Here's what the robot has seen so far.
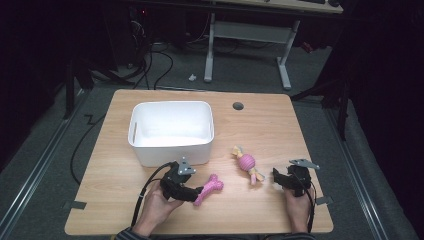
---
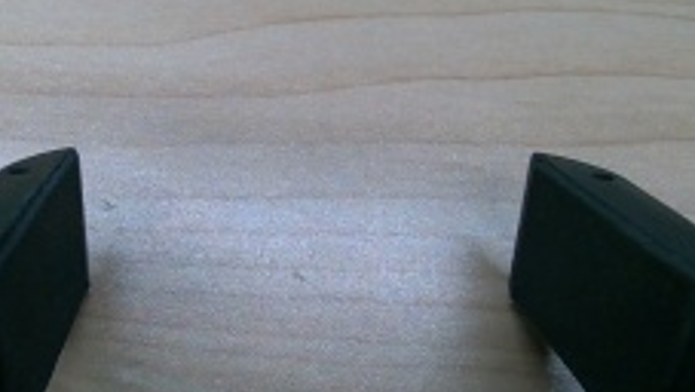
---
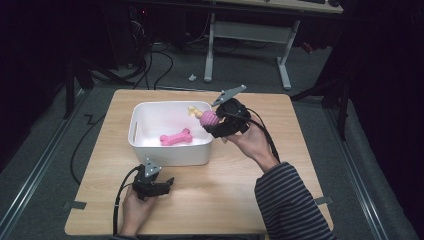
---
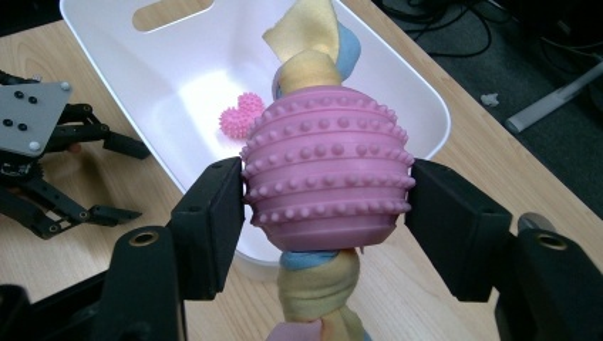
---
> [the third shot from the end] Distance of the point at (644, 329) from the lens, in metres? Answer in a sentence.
The camera is 0.073 m from the point at (644, 329).
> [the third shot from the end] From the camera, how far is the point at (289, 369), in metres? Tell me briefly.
About 0.098 m.
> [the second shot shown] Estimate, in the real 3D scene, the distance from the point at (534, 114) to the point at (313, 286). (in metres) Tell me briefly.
0.052 m or so.
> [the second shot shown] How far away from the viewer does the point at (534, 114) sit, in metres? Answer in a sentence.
It's roughly 0.124 m from the lens.
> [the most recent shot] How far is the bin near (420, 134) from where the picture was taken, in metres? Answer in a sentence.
The camera is 0.239 m from the bin near (420, 134).
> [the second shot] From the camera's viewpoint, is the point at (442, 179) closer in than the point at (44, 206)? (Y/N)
N
